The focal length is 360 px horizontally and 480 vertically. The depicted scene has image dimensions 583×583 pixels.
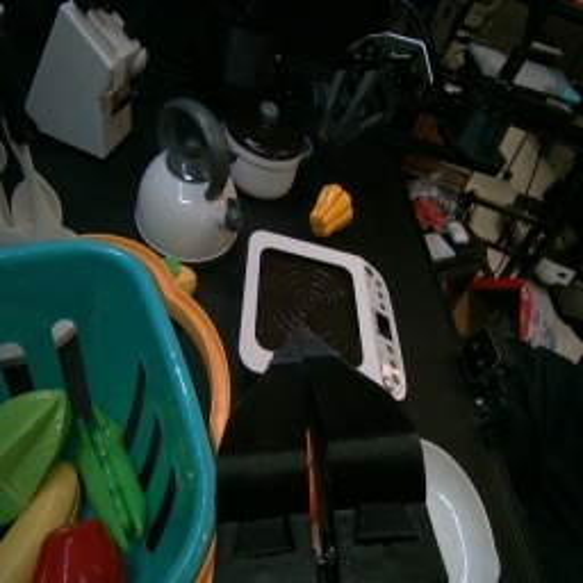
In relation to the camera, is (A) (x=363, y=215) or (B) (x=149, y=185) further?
(A) (x=363, y=215)

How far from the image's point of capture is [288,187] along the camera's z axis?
1.694 feet

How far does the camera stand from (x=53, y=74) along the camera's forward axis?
1.358 ft

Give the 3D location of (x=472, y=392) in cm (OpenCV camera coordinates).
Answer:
(21.4, 8.8, 42.2)

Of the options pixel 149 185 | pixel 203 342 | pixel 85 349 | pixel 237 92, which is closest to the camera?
pixel 203 342

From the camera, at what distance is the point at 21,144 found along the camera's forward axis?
25.7 centimetres

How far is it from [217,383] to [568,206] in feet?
7.33

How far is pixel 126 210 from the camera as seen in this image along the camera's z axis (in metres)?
0.43

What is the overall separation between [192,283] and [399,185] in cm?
42.4

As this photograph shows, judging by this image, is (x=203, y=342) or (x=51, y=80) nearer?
(x=203, y=342)

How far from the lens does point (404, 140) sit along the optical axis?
735 mm

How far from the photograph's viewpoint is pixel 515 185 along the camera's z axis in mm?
2990

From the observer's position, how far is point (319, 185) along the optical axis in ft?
1.86

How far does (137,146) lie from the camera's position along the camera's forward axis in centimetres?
49.9

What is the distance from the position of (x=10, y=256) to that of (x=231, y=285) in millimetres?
235

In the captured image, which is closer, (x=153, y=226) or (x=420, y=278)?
(x=153, y=226)

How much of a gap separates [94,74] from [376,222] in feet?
1.32

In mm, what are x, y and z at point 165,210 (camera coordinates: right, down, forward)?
(-132, -66, 370)

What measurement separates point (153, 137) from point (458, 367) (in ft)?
1.58

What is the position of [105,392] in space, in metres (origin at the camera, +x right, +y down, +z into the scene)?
(-0.137, 0.054, 0.261)

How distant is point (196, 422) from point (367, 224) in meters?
0.43

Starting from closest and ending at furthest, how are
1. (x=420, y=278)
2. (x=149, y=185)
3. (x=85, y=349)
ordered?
(x=85, y=349) < (x=149, y=185) < (x=420, y=278)

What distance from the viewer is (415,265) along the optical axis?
53.0 centimetres
